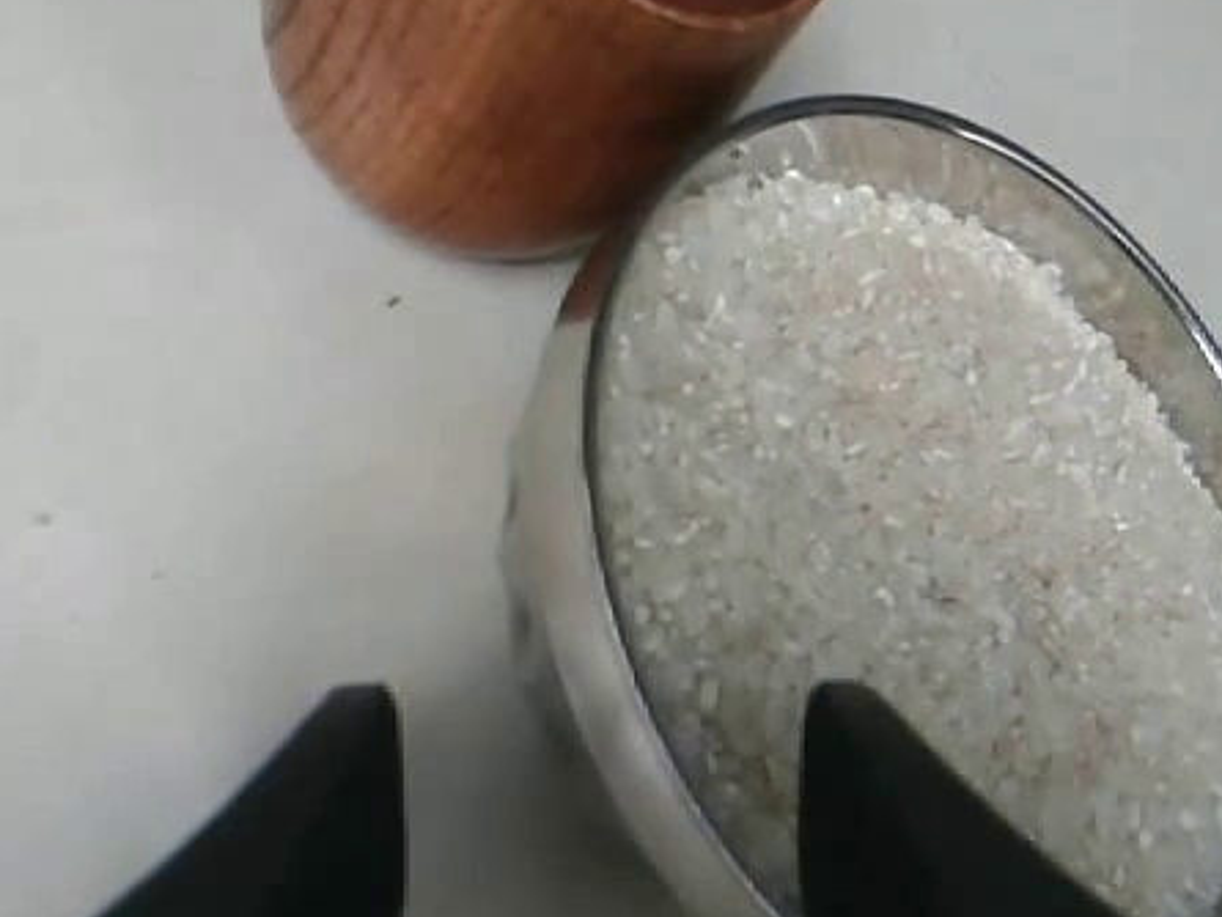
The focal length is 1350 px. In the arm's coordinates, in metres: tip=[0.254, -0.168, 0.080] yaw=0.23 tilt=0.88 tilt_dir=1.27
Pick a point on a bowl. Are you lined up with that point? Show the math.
Bowl: at (495, 91)
Where the gripper would land if lowered straight down: (265, 849)
Error right in the picture: about 0.004 m
Error up in the picture: about 0.097 m
Picture right, in the arm's axes = (cos(yaw), sin(yaw)) = (cos(0.23), sin(0.23)) = (0.974, 0.228)
Picture up, in the arm's axes = (-sin(yaw), cos(yaw)) = (-0.228, 0.974)
Move = error right * picture right + error up * picture up = 0.004 * (0.974, 0.228) + 0.097 * (-0.228, 0.974) = (-0.018, 0.095) m
Target = tip + move = (0.254, -0.168) + (-0.018, 0.095) = (0.236, -0.073) m
Distance to move = sqrt((-0.018)^2 + 0.095^2) = 0.097 m
Lined up (within 0.02 m)? 0.097 >= 0.02, so no
